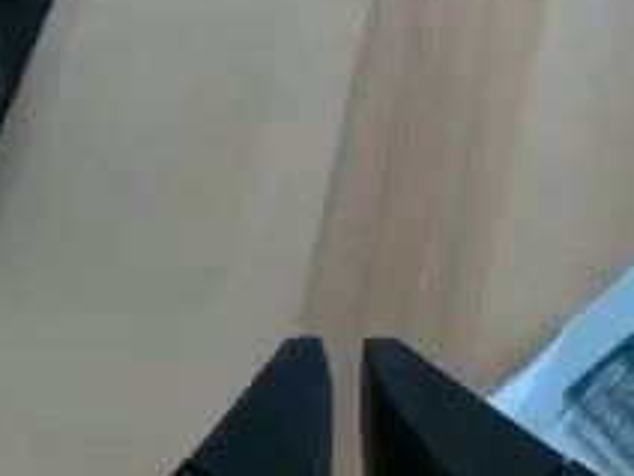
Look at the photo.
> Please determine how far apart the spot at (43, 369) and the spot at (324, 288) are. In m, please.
Approximately 0.051 meters.
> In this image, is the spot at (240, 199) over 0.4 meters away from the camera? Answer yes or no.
no
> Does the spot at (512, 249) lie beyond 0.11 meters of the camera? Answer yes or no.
yes
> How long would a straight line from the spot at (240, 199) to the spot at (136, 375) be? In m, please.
That's roughly 0.037 meters.
